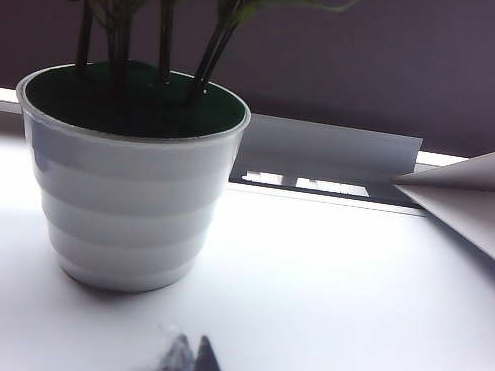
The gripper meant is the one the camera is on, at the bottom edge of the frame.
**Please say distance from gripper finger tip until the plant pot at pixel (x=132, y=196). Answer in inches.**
7.9

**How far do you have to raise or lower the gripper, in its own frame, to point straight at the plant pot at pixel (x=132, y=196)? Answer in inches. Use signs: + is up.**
-2.9

